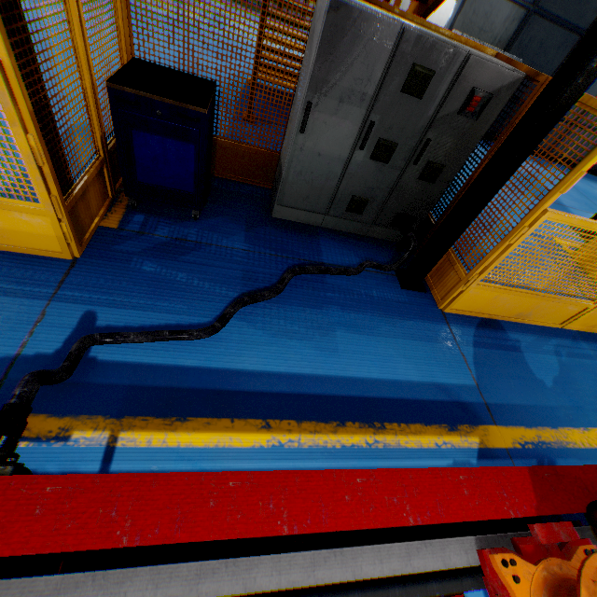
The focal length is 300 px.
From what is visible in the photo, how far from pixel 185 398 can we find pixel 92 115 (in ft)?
8.65

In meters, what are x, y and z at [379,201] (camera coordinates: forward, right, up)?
(3.91, 1.06, 1.27)

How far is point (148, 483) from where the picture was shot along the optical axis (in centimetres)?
136

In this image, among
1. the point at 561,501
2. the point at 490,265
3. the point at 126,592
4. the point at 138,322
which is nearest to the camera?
the point at 126,592

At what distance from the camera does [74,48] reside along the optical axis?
2.33 meters

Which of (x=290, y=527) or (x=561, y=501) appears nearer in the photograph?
(x=290, y=527)

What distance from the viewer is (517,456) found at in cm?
271

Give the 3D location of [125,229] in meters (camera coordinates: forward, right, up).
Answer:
(3.13, -1.81, 0.72)

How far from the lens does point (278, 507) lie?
1440 mm

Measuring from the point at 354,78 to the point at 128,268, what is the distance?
9.25 feet

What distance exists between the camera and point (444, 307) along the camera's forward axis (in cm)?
372

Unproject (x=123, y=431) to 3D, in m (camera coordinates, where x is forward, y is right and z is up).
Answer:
(1.99, -1.16, -0.88)

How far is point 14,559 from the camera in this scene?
1508 millimetres

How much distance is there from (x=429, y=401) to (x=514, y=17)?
36.9ft

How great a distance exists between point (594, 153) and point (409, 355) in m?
2.22

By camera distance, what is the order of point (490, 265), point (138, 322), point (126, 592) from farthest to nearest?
point (490, 265), point (138, 322), point (126, 592)

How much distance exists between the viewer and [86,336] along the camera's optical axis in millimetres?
2211

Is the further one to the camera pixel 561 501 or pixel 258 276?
pixel 258 276

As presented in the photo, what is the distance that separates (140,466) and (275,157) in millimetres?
3807

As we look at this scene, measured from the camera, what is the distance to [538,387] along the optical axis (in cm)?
335

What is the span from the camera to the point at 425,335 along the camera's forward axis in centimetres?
338

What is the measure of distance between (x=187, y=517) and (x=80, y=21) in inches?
135

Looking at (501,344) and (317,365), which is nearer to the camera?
(317,365)
